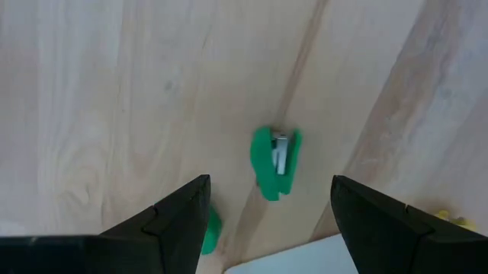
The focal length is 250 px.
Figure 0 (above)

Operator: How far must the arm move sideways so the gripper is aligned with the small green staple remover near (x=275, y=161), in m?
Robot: 0.006 m right
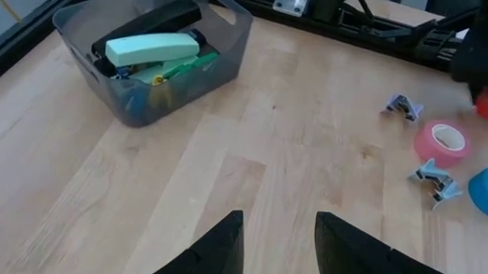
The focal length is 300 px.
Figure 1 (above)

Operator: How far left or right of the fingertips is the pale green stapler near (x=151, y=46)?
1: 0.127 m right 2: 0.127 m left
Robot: 2
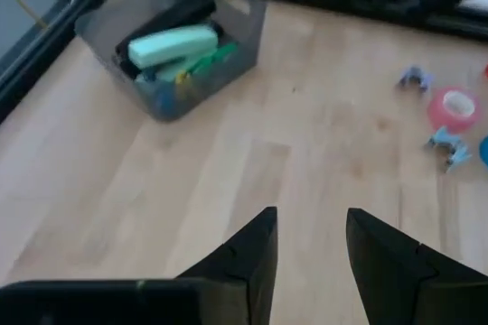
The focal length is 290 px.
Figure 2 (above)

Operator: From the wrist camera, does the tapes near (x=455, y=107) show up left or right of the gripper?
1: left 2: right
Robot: 2
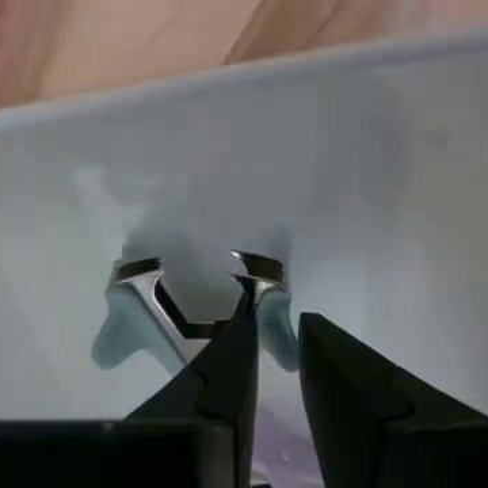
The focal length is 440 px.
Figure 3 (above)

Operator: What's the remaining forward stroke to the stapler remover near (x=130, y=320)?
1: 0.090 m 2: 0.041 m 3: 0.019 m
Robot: 3
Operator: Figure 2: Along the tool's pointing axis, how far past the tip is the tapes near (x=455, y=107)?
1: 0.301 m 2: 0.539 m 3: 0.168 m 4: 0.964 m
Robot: 1
